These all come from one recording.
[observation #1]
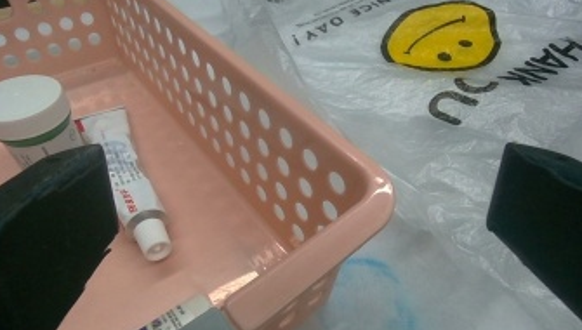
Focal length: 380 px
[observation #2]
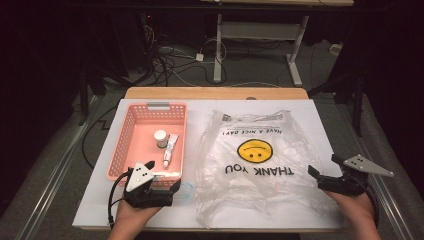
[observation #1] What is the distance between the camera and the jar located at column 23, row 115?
about 17.6 cm
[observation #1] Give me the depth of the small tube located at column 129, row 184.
about 19.7 cm
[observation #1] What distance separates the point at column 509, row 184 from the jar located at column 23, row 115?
about 20.0 cm
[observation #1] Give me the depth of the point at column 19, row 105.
about 18.2 cm
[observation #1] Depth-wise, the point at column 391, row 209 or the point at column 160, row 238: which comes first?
the point at column 391, row 209
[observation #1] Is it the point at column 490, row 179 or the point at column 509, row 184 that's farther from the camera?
the point at column 490, row 179
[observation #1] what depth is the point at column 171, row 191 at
about 21.7 cm
